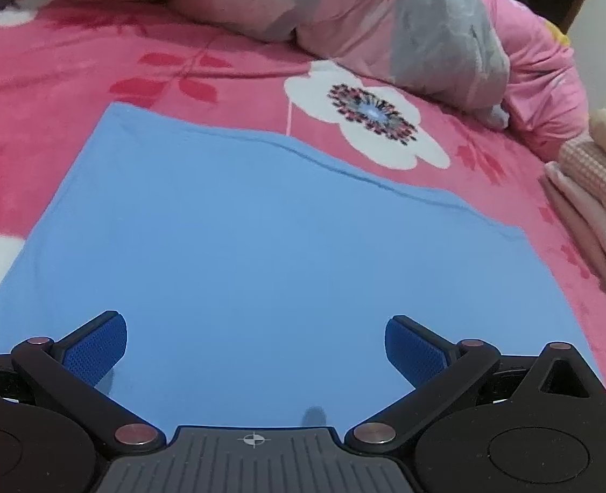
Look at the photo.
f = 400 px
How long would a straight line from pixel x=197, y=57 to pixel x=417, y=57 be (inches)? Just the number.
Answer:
13.9
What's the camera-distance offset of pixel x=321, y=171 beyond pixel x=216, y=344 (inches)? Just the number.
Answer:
5.7
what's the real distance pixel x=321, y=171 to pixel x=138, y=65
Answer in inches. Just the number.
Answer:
8.8
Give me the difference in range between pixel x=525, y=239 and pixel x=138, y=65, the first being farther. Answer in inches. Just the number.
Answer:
2.7
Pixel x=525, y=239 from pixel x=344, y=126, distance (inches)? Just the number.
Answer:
10.1
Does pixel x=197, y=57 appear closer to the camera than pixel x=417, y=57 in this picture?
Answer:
Yes.
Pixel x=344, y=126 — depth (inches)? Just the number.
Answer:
17.6
